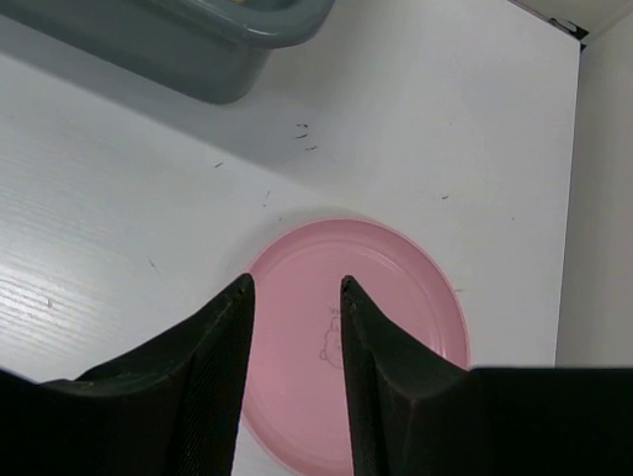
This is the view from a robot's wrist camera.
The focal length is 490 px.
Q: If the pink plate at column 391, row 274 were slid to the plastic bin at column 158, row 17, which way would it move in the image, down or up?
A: up
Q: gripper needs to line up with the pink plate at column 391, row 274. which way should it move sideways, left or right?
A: right
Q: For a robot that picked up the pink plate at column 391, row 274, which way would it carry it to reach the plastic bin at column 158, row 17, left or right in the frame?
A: left
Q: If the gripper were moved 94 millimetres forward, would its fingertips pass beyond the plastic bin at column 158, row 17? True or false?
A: false
